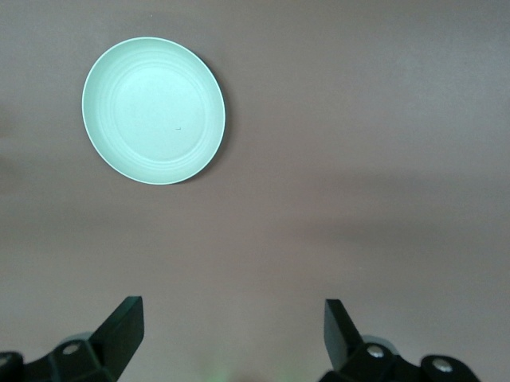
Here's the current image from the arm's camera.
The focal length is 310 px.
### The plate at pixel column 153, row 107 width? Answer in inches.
9.0 inches.

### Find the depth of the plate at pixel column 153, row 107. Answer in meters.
0.498 meters.

